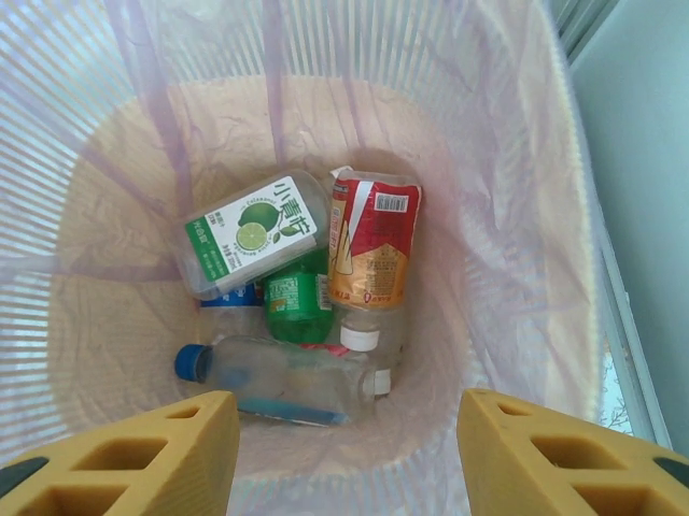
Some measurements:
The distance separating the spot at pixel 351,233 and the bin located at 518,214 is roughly 15 cm.
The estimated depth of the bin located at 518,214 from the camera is 16 cm.
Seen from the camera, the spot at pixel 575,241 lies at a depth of 13 cm.
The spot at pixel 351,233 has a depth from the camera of 29 cm.
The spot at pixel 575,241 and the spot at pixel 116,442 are 12 cm apart.
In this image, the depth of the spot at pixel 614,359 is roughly 41 cm.
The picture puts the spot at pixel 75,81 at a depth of 22 cm.
